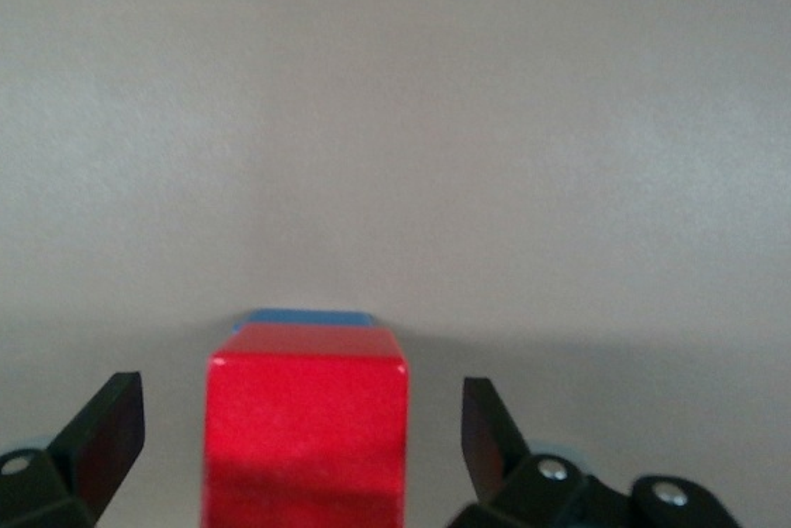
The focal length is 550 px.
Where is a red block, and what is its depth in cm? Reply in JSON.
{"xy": [307, 438], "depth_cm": 13.5}
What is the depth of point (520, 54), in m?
0.24
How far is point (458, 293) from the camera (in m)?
0.23
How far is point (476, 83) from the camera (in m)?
0.24
